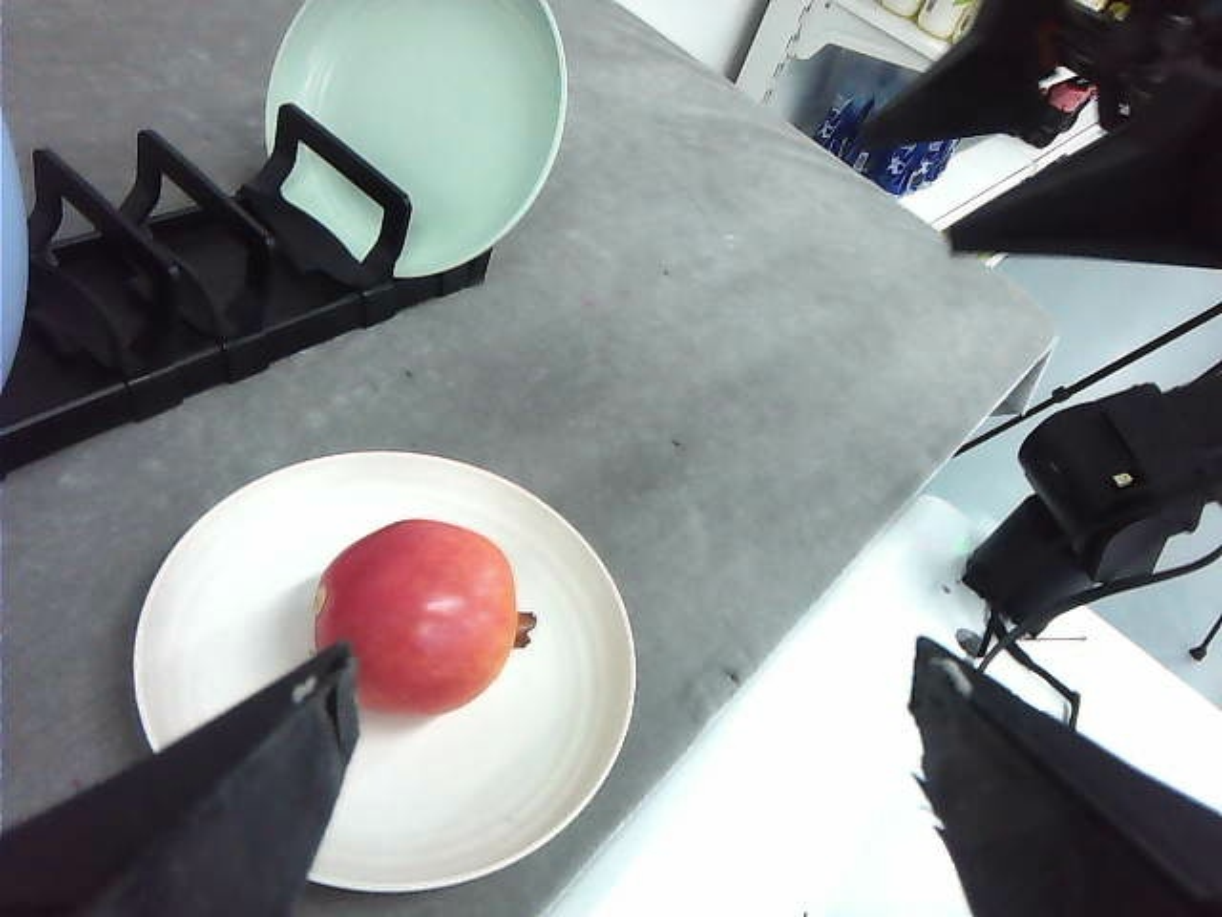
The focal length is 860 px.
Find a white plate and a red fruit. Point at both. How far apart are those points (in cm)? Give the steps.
White plate: pixel (451, 793), depth ~ 34.8 cm
Red fruit: pixel (417, 593), depth ~ 32.9 cm
Gap in the image plane ~ 8.4 cm
Depth gap = 34.8 - 32.9 = 1.9 cm
Straight-line distance = sqrt(gap in the image plane**2 + depth gap**2) = sqrt(8.4**2 + 1.9**2) = 8.6 cm
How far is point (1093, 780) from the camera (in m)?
0.09
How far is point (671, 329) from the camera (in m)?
0.63
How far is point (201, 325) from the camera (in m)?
0.44
